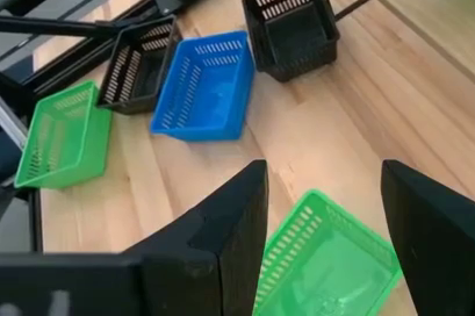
The forward offset of the loose green basket at [326, 258] from the gripper's fingertips along the tool axis is 21.3 cm.
From the hand camera's perspective, the loose green basket at [326, 258] is offset from the gripper centerline by 22.3 cm down.
